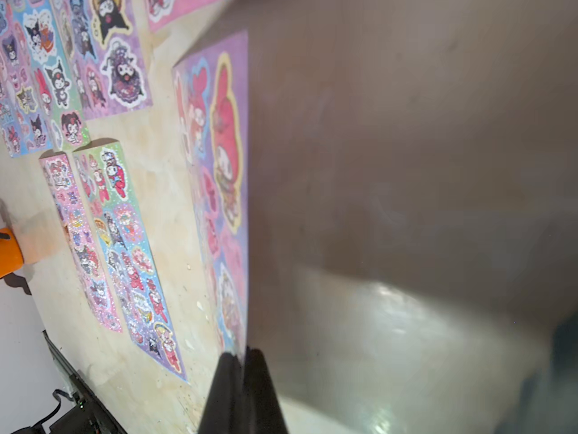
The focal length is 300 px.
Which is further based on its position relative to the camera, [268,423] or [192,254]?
[192,254]

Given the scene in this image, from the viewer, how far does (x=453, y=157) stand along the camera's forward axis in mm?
76

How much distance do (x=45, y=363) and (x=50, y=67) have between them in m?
0.812

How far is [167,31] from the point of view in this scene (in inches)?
4.42

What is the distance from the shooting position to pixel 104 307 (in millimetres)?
285

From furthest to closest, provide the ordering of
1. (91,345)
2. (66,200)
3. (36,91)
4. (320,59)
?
(91,345)
(66,200)
(36,91)
(320,59)

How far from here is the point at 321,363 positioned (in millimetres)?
129

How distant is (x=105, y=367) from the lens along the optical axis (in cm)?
37.3

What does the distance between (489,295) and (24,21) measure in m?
0.293

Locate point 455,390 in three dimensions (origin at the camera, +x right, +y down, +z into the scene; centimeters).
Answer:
(4.6, 4.6, 9.8)

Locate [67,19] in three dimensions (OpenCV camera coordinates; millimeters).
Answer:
(-129, -107, 149)

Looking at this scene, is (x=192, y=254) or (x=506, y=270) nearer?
(x=506, y=270)

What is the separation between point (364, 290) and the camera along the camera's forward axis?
0.341ft

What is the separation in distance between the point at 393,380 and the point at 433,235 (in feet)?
0.170

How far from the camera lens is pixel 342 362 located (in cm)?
12.1

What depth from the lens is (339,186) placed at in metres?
0.096

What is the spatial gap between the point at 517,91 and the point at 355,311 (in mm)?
71

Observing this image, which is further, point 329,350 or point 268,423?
point 329,350

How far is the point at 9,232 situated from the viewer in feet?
1.661

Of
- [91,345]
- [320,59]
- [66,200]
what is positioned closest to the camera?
[320,59]

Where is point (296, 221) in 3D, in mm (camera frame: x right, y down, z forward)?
(2, 1, 111)

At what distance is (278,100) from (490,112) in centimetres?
5.5

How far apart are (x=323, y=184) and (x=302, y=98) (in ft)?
0.085
